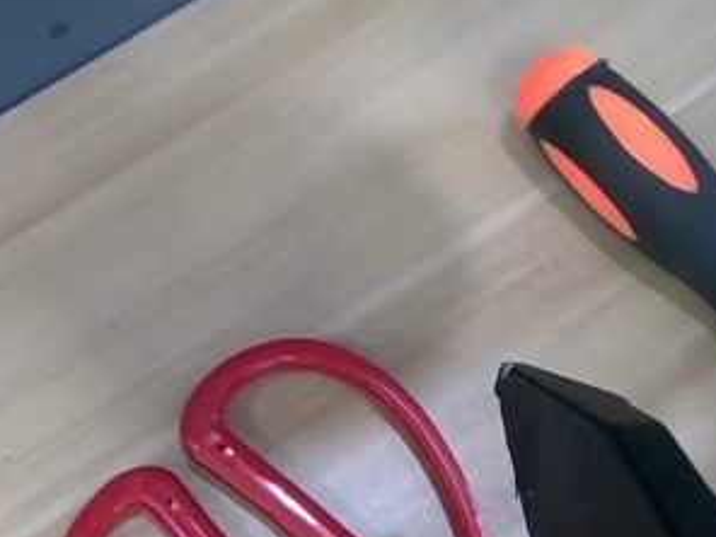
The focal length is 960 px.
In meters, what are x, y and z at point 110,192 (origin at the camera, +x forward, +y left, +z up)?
(0.249, 0.066, 0.020)

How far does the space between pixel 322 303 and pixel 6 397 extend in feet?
0.271

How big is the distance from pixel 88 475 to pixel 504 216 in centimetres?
12.3

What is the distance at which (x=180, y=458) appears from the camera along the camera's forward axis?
0.735ft

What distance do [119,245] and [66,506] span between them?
6.9 centimetres

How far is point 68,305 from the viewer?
23.6 cm

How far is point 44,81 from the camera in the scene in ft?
0.835

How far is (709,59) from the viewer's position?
27.2 cm

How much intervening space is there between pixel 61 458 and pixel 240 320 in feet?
0.184

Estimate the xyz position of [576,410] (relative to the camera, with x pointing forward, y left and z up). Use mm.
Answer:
(114, -25, -17)

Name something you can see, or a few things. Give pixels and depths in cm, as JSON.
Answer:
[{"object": "red-handled scissors", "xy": [305, 523], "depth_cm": 21.3}]

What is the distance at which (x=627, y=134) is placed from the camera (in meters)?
0.238

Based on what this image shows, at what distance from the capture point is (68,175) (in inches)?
9.83

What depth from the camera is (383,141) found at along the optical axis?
0.261 metres

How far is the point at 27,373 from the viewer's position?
8.99 inches
